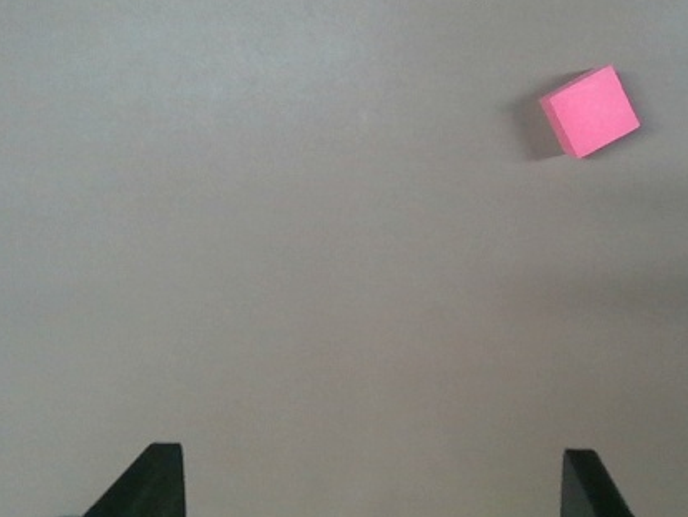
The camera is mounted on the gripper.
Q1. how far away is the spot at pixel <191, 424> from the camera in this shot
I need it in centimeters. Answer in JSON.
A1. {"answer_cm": 72}

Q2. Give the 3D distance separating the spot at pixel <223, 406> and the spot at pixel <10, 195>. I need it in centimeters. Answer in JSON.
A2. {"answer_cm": 31}

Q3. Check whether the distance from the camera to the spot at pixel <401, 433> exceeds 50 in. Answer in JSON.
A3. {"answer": false}

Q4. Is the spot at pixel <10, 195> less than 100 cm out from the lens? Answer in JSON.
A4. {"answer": true}

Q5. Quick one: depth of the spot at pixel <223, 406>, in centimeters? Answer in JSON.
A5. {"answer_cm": 71}

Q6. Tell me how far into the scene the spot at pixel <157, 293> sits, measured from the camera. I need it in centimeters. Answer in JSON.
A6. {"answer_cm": 69}

